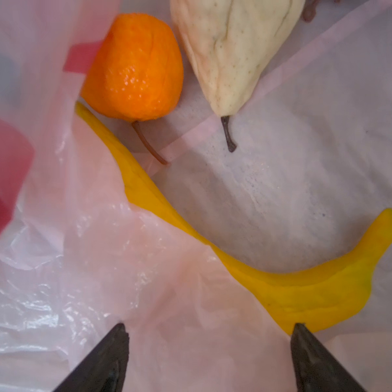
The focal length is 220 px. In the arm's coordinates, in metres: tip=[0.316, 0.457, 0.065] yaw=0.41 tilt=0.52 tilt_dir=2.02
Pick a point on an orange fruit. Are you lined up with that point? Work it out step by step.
Orange fruit: at (135, 67)
Going straight down, the gripper lands at: (206, 299)
Error right in the image ≈ -0.033 m
Error up in the image ≈ 0.116 m
Image right, in the arm's axes = (cos(yaw), sin(yaw)) = (cos(0.41), sin(0.41)) = (0.917, 0.399)
Image up, in the arm's axes = (-sin(yaw), cos(yaw)) = (-0.399, 0.917)
Move = error right × image right + error up × image up = -0.033 × (0.917, 0.399) + 0.116 × (-0.399, 0.917) = (-0.077, 0.093) m
Goal = tip + move = (0.316, 0.457) + (-0.077, 0.093) = (0.239, 0.550) m
Distance to move = √((-0.077)² + 0.093²) = 0.121 m
Lined up (within 0.02 m)? 0.121 ≥ 0.02, so no
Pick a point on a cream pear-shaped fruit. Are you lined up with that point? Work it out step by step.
Cream pear-shaped fruit: at (237, 51)
Going straight down, the gripper lands at: (206, 299)
Error right in the image ≈ 0.017 m
Error up in the image ≈ 0.126 m
Image right, in the arm's axes = (cos(yaw), sin(yaw)) = (cos(0.41), sin(0.41)) = (0.917, 0.399)
Image up, in the arm's axes = (-sin(yaw), cos(yaw)) = (-0.399, 0.917)
Move = error right × image right + error up × image up = 0.017 × (0.917, 0.399) + 0.126 × (-0.399, 0.917) = (-0.035, 0.122) m
Goal = tip + move = (0.316, 0.457) + (-0.035, 0.122) = (0.281, 0.579) m
Distance to move = √((-0.035)² + 0.122²) = 0.127 m
Lined up (within 0.02 m)? 0.127 ≥ 0.02, so no
